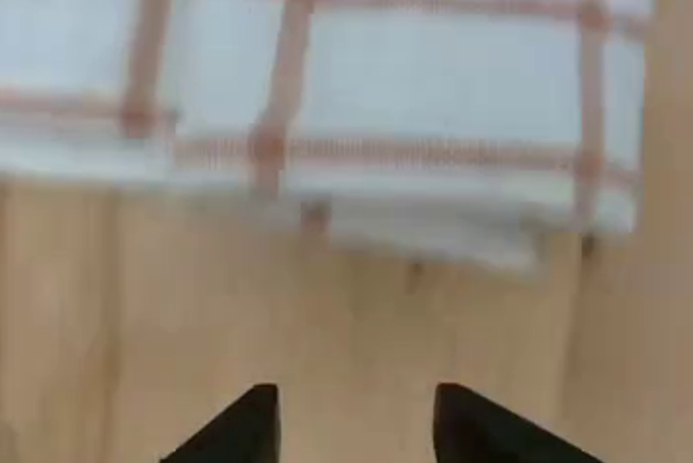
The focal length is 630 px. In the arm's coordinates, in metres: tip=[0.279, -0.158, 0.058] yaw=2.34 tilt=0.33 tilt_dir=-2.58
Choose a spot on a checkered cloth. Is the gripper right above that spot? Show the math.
Checkered cloth: at (385, 94)
Going straight down, the gripper lands at: (327, 374)
Gap right in the image ≈ 0.013 m
Gap up in the image ≈ 0.072 m
Image right, in the arm's axes = (cos(yaw), sin(yaw)) = (cos(2.34), sin(2.34)) = (-0.696, 0.718)
Image up, in the arm's axes = (-sin(yaw), cos(yaw)) = (-0.718, -0.696)
Move = gap right × image right + gap up × image up = 0.013 × (-0.696, 0.718) + 0.072 × (-0.718, -0.696) = (-0.061, -0.041) m
New position = tip + move = (0.279, -0.158) + (-0.061, -0.041) = (0.218, -0.199) m
Length of the move = √((-0.061)² + (-0.041)²) = 0.073 m
Lined up (within 0.02 m)? 0.073 ≥ 0.02, so no
